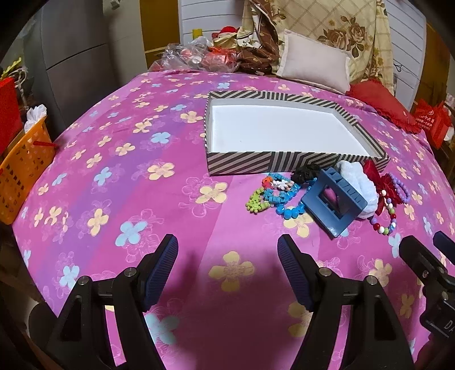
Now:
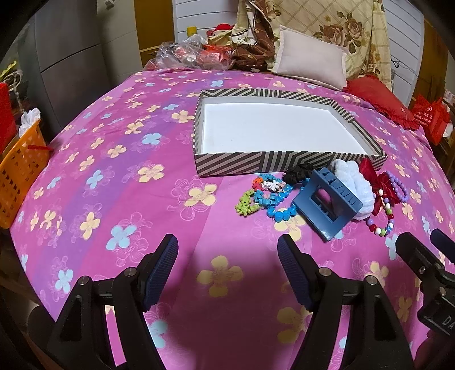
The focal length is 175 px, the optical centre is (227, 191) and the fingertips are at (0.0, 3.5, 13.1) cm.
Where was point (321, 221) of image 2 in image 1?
[328, 219]
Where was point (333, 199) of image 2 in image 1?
[340, 198]
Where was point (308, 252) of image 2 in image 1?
[314, 249]
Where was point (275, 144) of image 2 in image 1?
[283, 145]
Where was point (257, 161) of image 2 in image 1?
[266, 161]
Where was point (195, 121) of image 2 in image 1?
[205, 121]
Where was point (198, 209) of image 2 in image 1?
[209, 206]
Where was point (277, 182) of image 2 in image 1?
[286, 181]
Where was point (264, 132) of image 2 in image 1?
[271, 133]
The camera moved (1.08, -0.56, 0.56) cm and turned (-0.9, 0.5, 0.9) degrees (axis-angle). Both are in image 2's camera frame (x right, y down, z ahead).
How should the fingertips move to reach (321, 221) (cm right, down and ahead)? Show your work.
In image 1: (328, 219)
Lens distortion: too large to triangulate
Depth by eye ~ 16.3 cm
Right of the camera ~ 9.8 cm
Down from the camera ~ 3.2 cm
From the fingertips = (right, down, depth) - fingertips = (9.8, 3.2, 16.3) - (0.0, 3.5, 13.1) = (9.8, -0.3, 3.2) cm
Between the fingers? no
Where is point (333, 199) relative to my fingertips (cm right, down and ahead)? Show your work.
In image 1: (340, 198)
Lens distortion: too large to triangulate
Depth by eye ~ 14.7 cm
Right of the camera ~ 10.3 cm
Down from the camera ~ 0.8 cm
From the fingertips = (right, down, depth) - fingertips = (10.3, 0.8, 14.7) - (0.0, 3.5, 13.1) = (10.3, -2.7, 1.6) cm
Between the fingers? no
